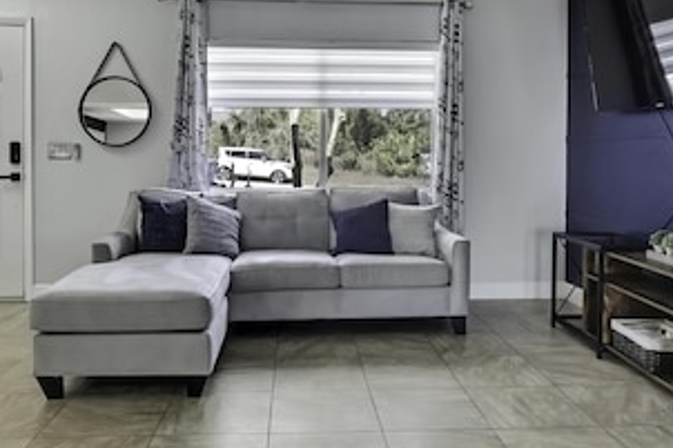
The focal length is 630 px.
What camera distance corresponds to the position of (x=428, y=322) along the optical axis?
4.57 metres

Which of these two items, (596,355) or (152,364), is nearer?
(152,364)

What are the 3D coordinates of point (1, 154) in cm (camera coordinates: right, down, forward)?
(-264, -56, 493)

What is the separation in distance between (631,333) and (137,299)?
2.61 metres

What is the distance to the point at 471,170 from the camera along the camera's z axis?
515 centimetres

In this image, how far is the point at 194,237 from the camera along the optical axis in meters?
4.28

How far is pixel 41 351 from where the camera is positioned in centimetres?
307

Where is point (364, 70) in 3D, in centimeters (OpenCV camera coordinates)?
(23, -127, 507)

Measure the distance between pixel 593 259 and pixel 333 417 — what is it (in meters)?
2.06

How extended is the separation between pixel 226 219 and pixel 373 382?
1.64m

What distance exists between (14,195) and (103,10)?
1.62m

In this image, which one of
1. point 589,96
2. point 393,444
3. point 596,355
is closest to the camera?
point 393,444

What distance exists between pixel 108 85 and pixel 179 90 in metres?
0.60

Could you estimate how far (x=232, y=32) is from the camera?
4.94 metres

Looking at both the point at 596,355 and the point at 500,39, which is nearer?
the point at 596,355

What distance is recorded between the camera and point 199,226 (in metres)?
4.30

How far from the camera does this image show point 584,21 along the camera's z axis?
13.4 ft

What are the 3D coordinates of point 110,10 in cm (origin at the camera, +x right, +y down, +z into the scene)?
(-179, -170, 485)

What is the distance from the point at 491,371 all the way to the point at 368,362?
2.27 feet

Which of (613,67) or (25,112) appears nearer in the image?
(613,67)

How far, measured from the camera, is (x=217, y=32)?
4.94 m

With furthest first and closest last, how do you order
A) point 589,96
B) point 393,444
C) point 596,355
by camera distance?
point 589,96
point 596,355
point 393,444

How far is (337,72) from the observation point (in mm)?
5055
